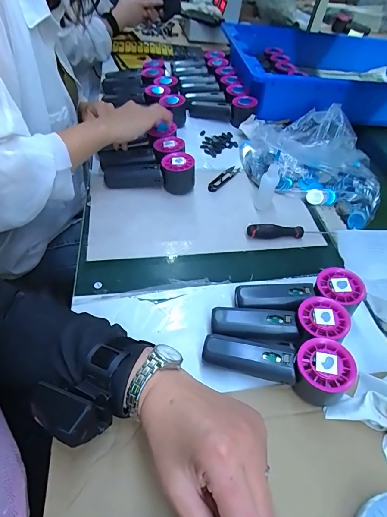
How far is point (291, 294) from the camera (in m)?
0.396
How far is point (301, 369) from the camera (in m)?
0.334
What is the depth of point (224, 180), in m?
0.607
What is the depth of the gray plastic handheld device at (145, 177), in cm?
56.9
